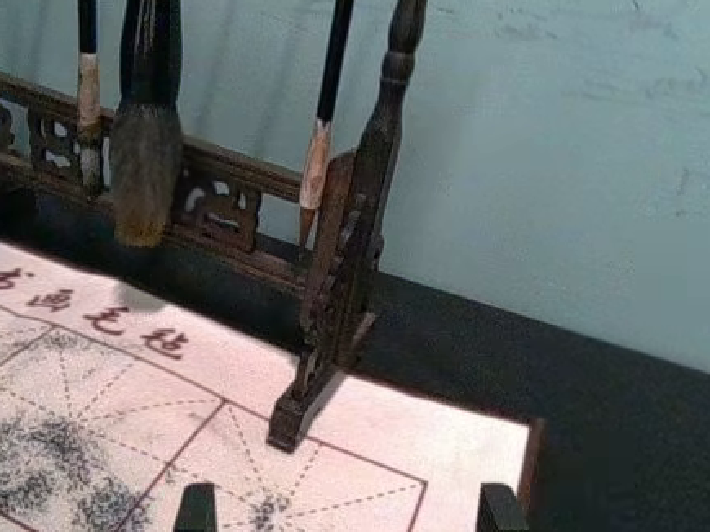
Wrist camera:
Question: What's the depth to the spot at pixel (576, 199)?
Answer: Approximately 38.1 cm.

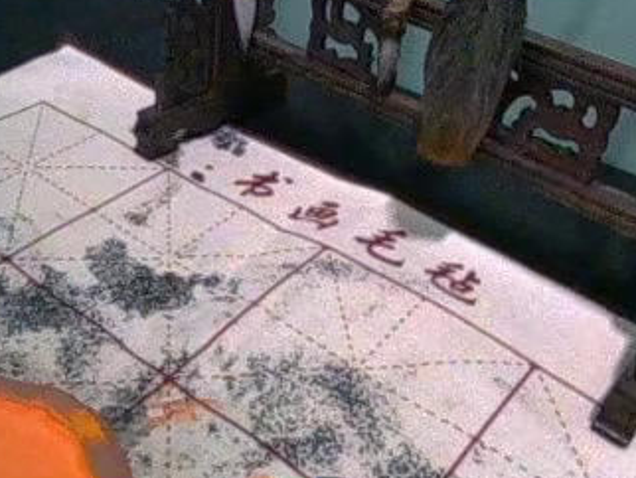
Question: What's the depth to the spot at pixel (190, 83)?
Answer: Approximately 39.3 cm.

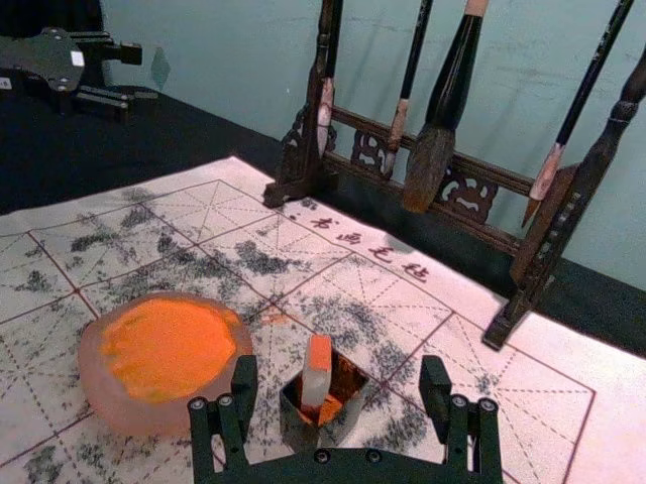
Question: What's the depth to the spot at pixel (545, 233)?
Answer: Approximately 26.8 cm.

